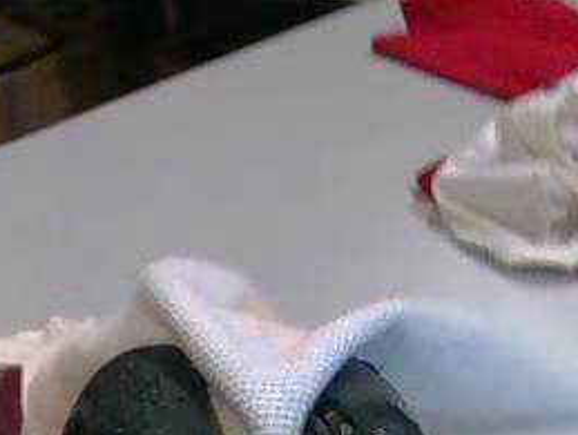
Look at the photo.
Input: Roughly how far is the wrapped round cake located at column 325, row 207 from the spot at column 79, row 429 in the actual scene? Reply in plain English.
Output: This photo doesn't show any wrapped round cake.
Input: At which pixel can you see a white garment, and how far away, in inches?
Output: column 268, row 387, 3.0 inches
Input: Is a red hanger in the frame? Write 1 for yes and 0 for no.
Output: 0
